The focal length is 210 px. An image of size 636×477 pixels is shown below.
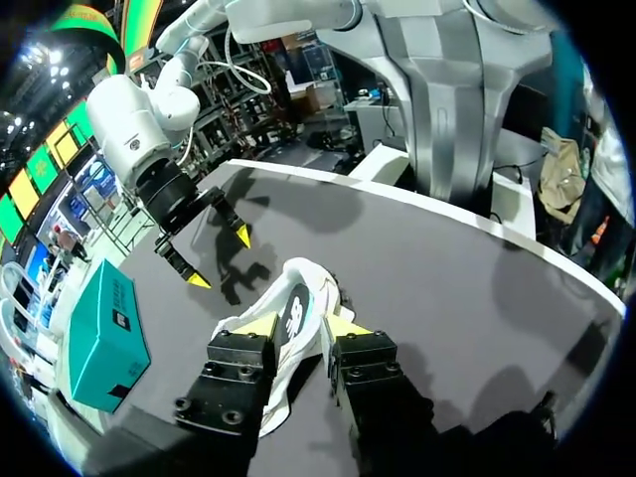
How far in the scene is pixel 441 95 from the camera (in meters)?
0.363

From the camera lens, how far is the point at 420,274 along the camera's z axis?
0.286 m

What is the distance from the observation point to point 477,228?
297 millimetres

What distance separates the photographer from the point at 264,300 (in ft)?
0.815

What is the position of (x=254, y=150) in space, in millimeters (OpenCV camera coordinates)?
(-808, -1259, 2782)

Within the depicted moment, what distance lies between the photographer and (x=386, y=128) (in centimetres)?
97.2

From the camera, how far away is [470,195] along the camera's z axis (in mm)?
568

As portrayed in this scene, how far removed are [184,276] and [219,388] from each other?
258 mm

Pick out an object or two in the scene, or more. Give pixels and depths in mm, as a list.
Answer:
- shoe (299, 292): 242 mm

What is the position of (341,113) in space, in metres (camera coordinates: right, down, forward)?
(0.336, -1.374, 2.028)

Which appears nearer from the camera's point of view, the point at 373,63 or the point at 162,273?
the point at 373,63

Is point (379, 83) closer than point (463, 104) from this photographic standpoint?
No

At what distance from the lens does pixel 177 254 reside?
0.859 ft

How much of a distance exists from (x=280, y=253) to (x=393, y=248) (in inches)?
8.17

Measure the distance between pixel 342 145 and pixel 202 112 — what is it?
1586mm

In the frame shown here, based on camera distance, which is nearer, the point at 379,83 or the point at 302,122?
the point at 379,83

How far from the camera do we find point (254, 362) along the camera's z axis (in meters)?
0.073

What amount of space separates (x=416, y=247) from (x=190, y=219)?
0.355 metres
